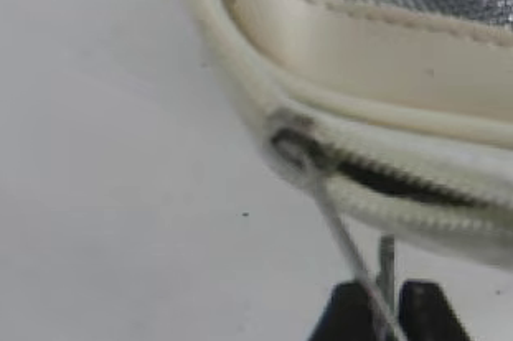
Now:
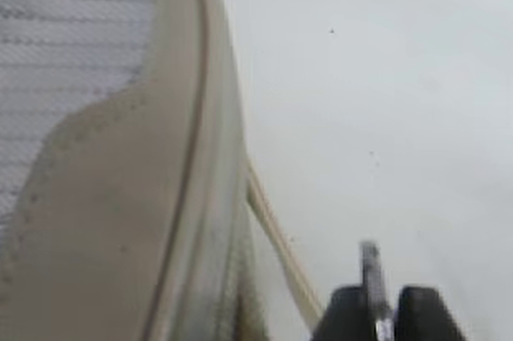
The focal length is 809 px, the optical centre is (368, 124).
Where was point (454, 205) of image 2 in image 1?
out of view
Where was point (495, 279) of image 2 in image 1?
out of view
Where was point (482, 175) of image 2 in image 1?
out of view
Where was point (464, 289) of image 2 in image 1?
out of view
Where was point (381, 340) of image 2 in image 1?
on the gripper
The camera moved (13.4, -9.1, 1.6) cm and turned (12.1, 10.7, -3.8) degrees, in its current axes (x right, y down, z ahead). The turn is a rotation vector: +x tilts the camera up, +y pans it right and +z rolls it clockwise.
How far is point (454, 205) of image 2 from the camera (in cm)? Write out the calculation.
Match in image 1: out of view, so can't triangulate
Depth ≈ 31.9 cm
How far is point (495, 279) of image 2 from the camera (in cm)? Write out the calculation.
Match in image 1: out of view, so can't triangulate
Depth ≈ 30.9 cm
